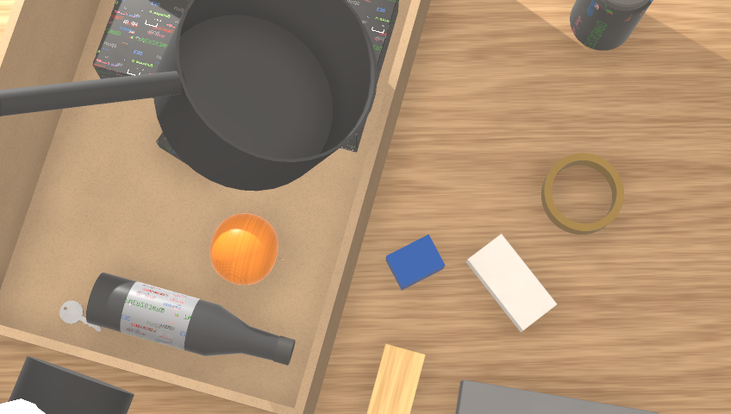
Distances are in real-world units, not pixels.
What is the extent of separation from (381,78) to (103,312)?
1.409ft

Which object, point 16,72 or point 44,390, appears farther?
point 16,72

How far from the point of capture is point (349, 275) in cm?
124.0

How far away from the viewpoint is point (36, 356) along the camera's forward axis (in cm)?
130.1

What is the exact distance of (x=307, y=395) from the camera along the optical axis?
107.5 cm

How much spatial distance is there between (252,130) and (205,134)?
124 millimetres

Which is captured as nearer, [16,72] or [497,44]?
[16,72]

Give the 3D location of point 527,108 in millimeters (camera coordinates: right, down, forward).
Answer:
(196, -119, 1363)

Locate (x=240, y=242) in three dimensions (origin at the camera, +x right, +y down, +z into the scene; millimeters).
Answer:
(-137, 39, 1242)

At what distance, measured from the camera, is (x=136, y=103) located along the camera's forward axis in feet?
4.459

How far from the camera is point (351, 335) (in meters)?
1.307

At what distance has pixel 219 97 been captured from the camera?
3.797ft

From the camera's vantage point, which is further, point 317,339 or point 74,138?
point 74,138

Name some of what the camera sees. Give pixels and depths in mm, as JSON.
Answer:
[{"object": "key", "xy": [74, 314], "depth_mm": 1305}]

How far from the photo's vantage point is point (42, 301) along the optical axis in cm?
131.0

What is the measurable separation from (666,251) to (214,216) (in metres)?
0.535

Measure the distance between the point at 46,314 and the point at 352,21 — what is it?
50.6 cm

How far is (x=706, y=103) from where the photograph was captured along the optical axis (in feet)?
4.477
